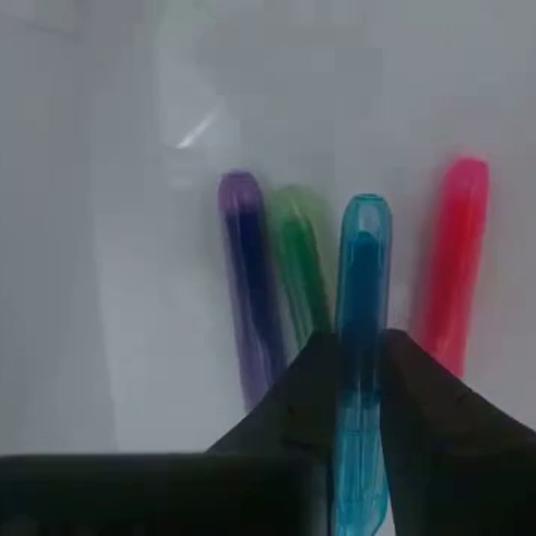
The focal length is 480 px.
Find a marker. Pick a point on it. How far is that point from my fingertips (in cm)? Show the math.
Where the fingertips would meet: pixel (354, 353), depth: about 10.9 cm
Marker: pixel (259, 344), depth: about 12.5 cm
Ahead = object depth - fingertip depth = 12.5 - 10.9 = 1.6 cm
Right of the fingertips: about -2.3 cm
Down from the fingertips: about 0.0 cm
Straight-line distance = sqrt(ahead^2 + right^2 + down^2) = sqrt(1.6^2 + (-2.3)^2 + 0.0^2) = 2.8 cm
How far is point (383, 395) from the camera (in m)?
0.09
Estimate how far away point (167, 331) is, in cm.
12.5
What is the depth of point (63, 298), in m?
0.12
